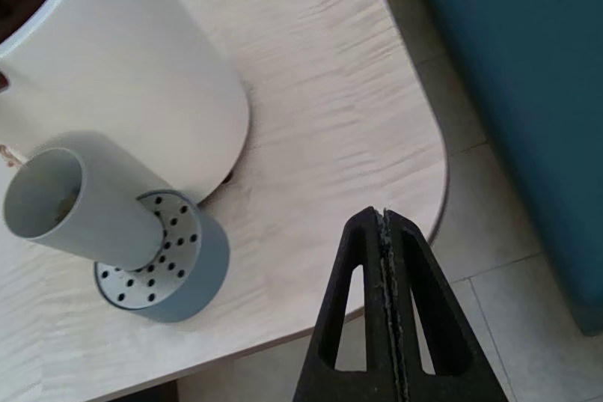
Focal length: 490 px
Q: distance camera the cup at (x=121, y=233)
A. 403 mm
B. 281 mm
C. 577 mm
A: A.
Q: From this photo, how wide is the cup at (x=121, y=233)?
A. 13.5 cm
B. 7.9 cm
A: B.
